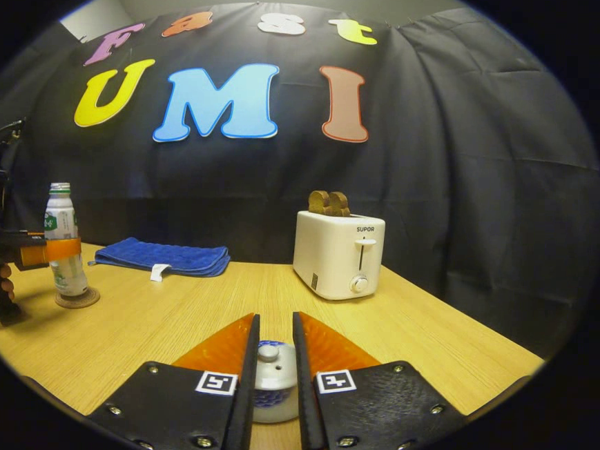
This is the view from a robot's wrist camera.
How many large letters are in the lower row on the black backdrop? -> Three
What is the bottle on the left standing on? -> A round coaster
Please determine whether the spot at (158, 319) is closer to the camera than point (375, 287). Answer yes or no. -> yes
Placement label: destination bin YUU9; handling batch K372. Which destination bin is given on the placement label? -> The destination bin is YUU9.
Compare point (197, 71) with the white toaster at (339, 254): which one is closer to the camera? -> the white toaster at (339, 254)
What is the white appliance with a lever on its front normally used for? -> Toasting bread
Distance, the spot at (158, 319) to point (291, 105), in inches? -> 25.6 in
